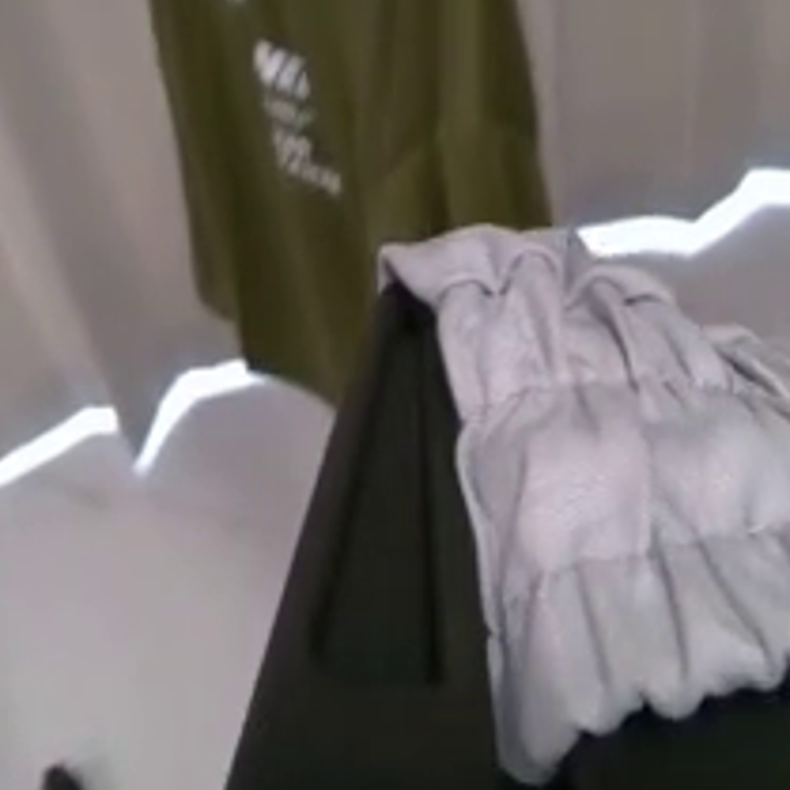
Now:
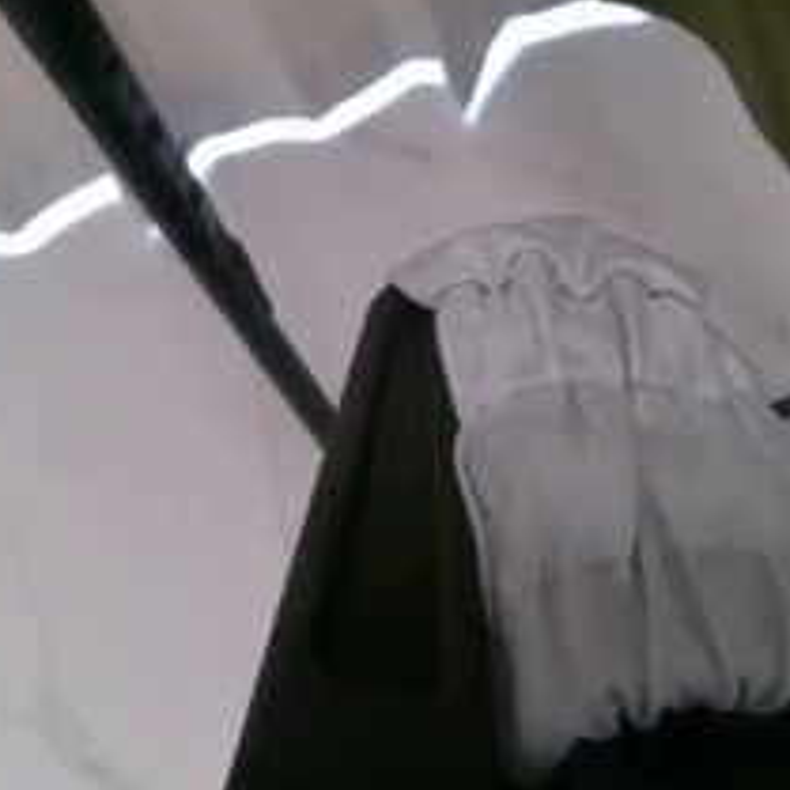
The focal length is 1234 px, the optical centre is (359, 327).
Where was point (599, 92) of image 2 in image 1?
[255, 446]
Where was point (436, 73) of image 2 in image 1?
[111, 422]
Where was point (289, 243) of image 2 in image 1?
out of view
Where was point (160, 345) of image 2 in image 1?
out of view
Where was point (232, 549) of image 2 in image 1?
out of view
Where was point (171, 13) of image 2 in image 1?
out of view
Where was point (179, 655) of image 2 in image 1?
out of view
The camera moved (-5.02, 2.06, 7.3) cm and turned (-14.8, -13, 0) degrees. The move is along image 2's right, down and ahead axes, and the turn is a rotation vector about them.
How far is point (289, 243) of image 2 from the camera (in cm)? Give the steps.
Match in image 1: out of view, so can't triangulate
Depth by eye ≈ 143.7 cm
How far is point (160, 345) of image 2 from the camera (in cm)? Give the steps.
Match in image 1: out of view, so can't triangulate
Depth by eye ≈ 140.1 cm
